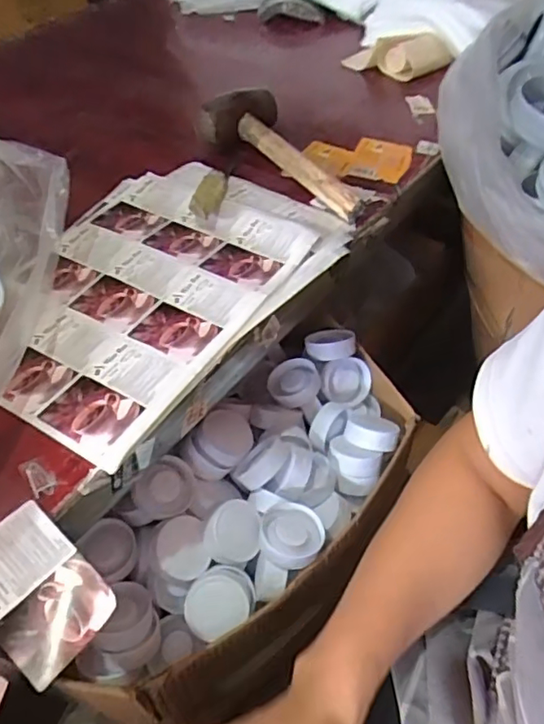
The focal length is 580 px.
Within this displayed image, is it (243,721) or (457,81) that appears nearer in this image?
(243,721)

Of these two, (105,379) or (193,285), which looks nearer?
(105,379)

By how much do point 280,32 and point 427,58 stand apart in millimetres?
311

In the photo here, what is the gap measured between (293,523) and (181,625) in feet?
0.53

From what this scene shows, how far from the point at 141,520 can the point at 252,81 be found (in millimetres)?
915

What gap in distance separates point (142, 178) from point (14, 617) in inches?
20.85

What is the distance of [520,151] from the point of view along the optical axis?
2.304 ft

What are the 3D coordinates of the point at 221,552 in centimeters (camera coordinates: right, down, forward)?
(-5.3, 20.4, 61.7)

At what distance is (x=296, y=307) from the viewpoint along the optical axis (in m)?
0.62

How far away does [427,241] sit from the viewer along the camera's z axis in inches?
45.13

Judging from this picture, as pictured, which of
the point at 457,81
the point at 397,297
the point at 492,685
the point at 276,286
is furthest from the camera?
the point at 397,297

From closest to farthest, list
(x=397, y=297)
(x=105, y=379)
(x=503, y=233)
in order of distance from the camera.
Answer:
1. (x=105, y=379)
2. (x=503, y=233)
3. (x=397, y=297)

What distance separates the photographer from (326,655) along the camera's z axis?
0.36 metres

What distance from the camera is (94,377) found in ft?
1.72

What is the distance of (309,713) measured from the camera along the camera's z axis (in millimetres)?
328

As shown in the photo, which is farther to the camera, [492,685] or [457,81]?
[457,81]

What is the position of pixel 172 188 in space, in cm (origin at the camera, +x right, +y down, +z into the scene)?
(-12.6, -22.0, 73.1)

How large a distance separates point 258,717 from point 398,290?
0.96 metres

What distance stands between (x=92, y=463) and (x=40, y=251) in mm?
288

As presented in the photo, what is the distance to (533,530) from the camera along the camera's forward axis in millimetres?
332

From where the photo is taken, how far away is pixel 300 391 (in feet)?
2.45

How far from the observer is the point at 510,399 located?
372 millimetres

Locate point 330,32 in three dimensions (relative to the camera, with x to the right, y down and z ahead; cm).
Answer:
(10.7, -60.5, 106.1)
